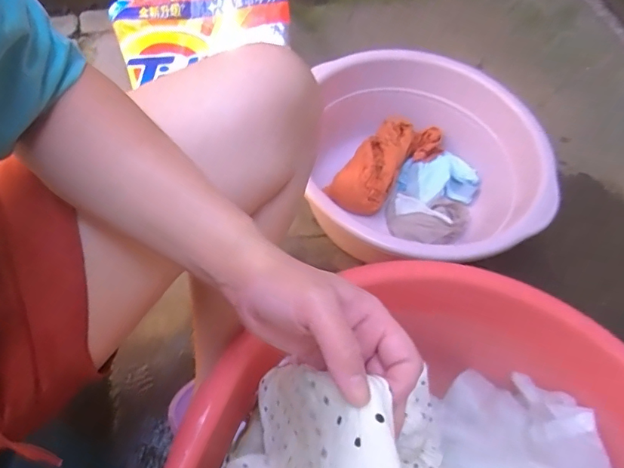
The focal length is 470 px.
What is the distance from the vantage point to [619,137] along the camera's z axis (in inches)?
38.62

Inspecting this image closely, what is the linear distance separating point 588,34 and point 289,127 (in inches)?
37.51

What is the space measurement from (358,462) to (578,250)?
0.77 m

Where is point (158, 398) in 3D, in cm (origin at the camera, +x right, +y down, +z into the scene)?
(-22.4, 23.9, 66.4)

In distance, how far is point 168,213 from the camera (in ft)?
1.06

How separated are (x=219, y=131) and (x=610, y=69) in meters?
0.99

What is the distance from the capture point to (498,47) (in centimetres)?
113.9

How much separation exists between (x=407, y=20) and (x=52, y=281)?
105.6 cm

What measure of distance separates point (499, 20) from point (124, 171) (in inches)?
41.70

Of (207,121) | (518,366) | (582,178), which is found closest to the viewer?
(207,121)

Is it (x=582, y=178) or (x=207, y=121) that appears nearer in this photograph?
(x=207, y=121)

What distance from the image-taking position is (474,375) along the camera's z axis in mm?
647

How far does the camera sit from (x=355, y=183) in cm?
82.8

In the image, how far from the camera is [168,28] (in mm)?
859

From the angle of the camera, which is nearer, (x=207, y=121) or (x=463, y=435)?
(x=207, y=121)

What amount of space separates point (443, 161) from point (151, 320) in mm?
586

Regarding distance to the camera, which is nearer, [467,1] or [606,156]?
[606,156]

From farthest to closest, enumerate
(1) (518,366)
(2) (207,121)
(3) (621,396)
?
(1) (518,366) > (3) (621,396) > (2) (207,121)

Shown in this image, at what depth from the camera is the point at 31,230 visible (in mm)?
366

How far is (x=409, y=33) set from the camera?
1153 mm

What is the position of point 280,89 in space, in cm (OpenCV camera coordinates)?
(-2.8, -12.6, 40.4)

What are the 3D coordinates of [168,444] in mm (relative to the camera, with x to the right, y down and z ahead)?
(-202, 296, 642)

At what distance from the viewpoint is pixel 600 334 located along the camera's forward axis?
55.5cm
